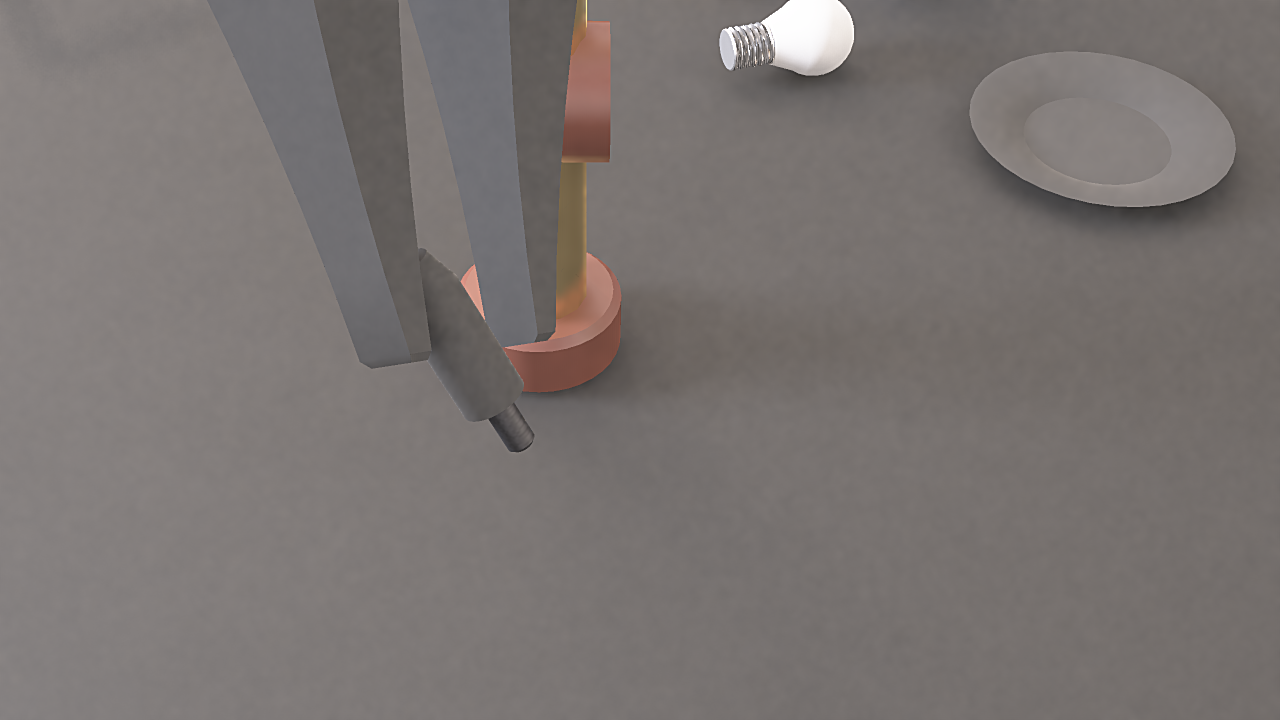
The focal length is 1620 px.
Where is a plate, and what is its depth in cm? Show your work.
Location: (1102, 129)
Edges: (971, 100), (1233, 158)
Apparent span = sqrt((1233 - 971)^2 + (158 - 100)^2) = 268 px
Real span ≈ 15.1 cm
Depth = focal length * real span / apparent span = 1620 * 15.1 / 268 = 91.3 cm
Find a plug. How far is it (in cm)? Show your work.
Location: (471, 356)
Edges: (435, 372), (493, 335)
Apparent span = sqrt((493 - 435)^2 + (372 - 335)^2) = 69 px
Real span ≈ 1.2 cm
Depth = focal length * real span / apparent span = 1620 * 1.2 / 69 = 28.2 cm
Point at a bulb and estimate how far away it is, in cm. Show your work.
Location: (793, 39)
Edges: (720, 38), (853, 38)
Apparent span = 853 - 720 = 133 px
Real span ≈ 8.0 cm
Depth = focal length * real span / apparent span = 1620 * 8.0 / 133 = 97.4 cm
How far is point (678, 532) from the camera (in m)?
0.732
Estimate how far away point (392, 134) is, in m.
0.265
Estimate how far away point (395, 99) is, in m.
0.265
